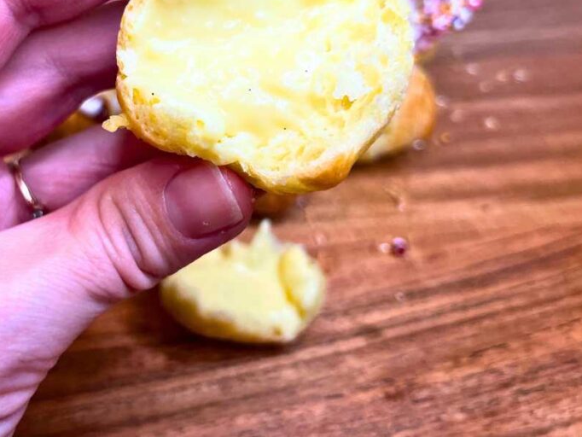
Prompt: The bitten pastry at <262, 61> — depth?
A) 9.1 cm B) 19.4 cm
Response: B

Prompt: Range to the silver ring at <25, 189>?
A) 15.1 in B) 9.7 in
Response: B

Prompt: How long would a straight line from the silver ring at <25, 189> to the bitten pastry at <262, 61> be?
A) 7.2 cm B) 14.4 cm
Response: A

